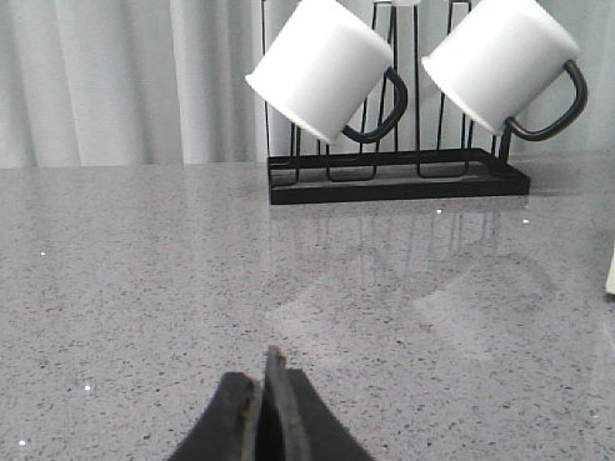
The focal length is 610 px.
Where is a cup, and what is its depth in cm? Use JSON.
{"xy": [326, 59], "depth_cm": 46.8}
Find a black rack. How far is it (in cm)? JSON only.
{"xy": [421, 165], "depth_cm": 65.6}
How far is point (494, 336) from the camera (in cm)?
32.1
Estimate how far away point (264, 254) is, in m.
0.44
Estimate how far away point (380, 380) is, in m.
0.29
